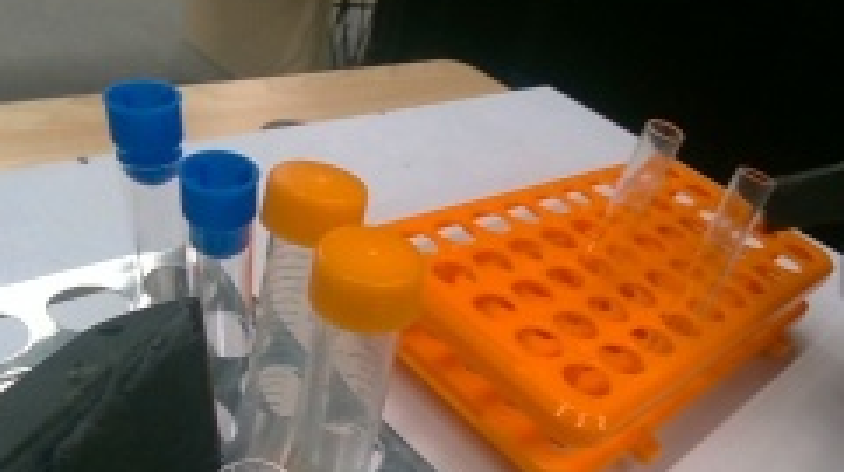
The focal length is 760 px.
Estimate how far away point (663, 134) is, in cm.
29.4
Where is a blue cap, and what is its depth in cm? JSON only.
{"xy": [222, 176], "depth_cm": 15.8}
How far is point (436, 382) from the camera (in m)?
0.29
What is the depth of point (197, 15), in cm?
207.6
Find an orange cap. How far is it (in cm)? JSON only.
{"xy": [313, 201], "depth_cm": 15.2}
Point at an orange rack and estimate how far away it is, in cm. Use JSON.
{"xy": [565, 351], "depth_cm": 27.3}
